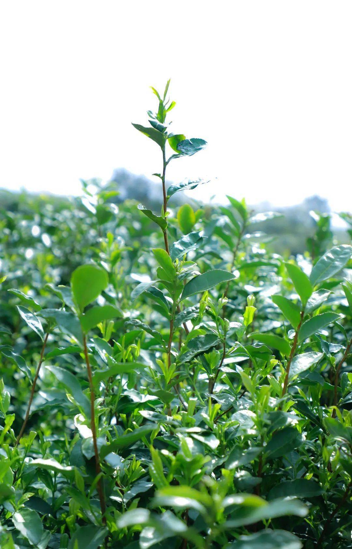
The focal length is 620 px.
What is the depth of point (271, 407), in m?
0.615
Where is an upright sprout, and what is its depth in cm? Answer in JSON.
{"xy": [181, 150], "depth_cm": 75.8}
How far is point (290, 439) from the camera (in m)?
0.602
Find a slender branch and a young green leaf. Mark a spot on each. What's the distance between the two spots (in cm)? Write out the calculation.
Slender branch: at (94, 431), depth ~ 60.1 cm
Young green leaf: at (206, 281), depth ~ 71.5 cm
Difference across the image ~ 18.2 cm
Depth difference = 71.5 - 60.1 = 11.4 cm
Total distance = sqrt(difference across the image**2 + depth difference**2) = sqrt(18.2**2 + 11.4**2) = 21.5 cm
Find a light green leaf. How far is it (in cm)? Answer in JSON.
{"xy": [262, 510], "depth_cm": 47.6}
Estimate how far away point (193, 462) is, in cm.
56.6
